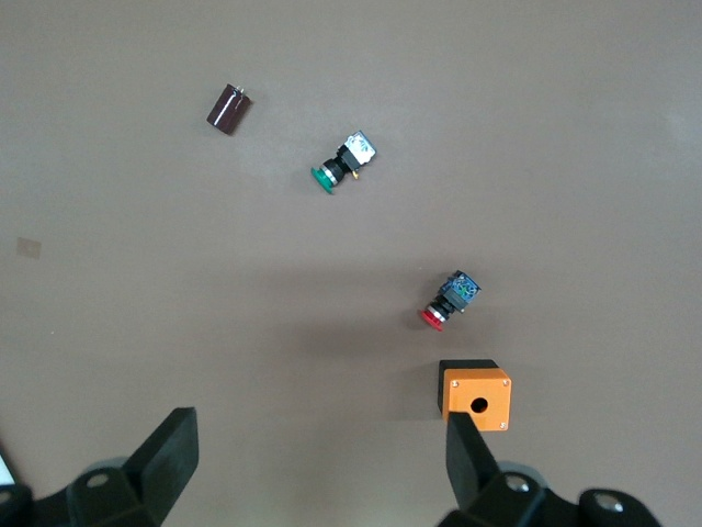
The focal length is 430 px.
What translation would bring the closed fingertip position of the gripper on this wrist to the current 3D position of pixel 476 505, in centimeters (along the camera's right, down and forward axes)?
(4.0, -0.3, -6.5)

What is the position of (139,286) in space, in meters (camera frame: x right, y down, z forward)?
(-0.283, 0.027, 0.559)

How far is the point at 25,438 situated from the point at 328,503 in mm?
440

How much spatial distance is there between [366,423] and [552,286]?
0.318m

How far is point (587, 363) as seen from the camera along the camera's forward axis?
0.590m

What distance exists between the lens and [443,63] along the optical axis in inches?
20.36

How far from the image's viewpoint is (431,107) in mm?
526

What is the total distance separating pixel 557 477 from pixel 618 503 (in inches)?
24.94

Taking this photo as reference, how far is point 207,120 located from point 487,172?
351 millimetres

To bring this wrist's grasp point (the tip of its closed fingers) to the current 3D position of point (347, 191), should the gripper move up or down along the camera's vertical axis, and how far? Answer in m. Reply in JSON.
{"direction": "up", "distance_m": 0.154}

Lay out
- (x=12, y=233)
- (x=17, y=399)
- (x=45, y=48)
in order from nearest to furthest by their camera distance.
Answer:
(x=45, y=48) → (x=12, y=233) → (x=17, y=399)

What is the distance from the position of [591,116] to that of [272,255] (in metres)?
0.443

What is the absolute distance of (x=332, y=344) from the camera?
578 millimetres

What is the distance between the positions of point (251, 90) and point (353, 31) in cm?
14.3

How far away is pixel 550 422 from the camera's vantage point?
23.79 inches

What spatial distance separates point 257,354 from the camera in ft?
1.898

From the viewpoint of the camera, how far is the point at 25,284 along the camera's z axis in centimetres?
55.6

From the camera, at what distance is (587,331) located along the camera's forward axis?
22.88 inches

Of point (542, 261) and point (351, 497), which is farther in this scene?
point (351, 497)

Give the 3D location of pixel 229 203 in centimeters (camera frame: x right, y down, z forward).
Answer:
(-15.9, -7.9, 54.2)

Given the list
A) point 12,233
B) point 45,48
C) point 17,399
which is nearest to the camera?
point 45,48

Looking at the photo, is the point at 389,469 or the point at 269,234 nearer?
the point at 269,234

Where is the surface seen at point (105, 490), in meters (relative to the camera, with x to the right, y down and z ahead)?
(-0.061, 0.056, 0.104)

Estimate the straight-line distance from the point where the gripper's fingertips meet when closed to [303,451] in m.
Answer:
0.492

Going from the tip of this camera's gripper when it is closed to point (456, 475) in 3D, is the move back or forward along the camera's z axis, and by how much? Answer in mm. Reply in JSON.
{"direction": "back", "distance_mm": 34}

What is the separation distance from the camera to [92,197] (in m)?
0.538
